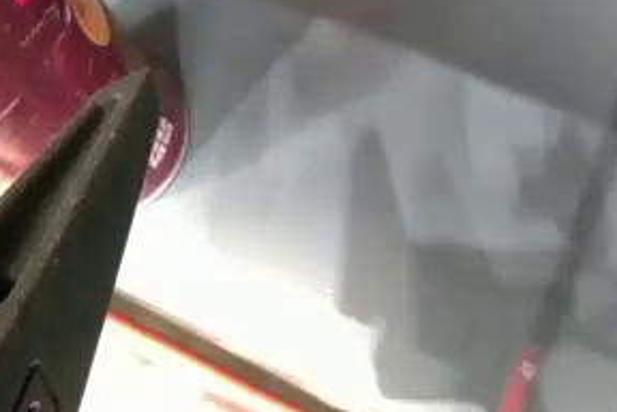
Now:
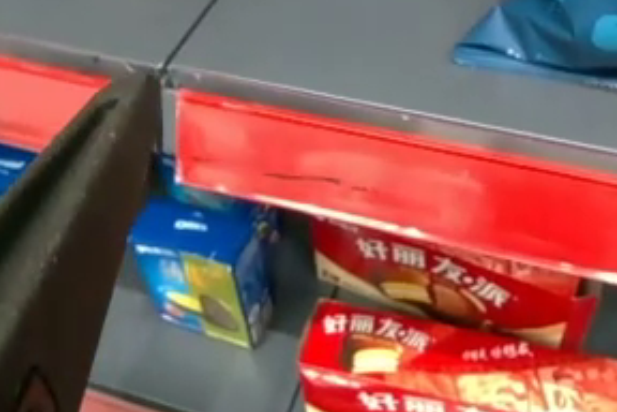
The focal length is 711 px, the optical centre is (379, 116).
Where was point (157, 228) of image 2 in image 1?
hidden
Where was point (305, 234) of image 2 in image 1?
hidden
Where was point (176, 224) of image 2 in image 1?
hidden
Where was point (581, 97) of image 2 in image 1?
out of view
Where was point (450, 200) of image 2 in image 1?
out of view
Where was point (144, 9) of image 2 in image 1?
[444, 306]
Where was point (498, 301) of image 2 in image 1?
out of view
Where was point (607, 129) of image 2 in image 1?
out of view
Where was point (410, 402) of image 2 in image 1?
out of view
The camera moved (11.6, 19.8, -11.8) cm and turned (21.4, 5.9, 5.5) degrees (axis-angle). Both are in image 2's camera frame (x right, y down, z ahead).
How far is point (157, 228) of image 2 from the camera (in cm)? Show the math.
In image 1: hidden, so can't triangulate
Estimated depth ≈ 60.1 cm
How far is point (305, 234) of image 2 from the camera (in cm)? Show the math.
In image 1: hidden, so can't triangulate
Estimated depth ≈ 72.2 cm
